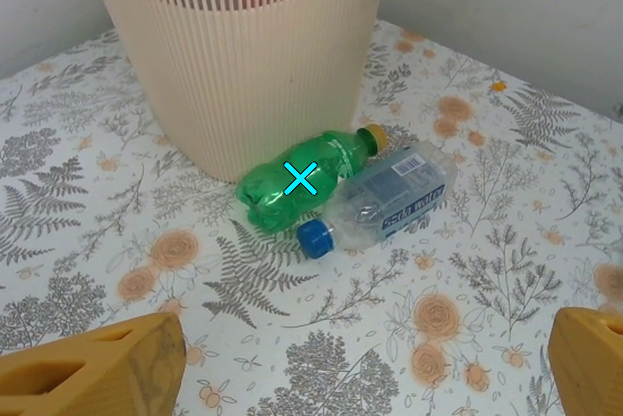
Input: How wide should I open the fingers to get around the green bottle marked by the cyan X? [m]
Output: around 0.060 meters
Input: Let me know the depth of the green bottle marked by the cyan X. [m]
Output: around 0.400 meters
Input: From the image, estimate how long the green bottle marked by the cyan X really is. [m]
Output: around 0.148 meters
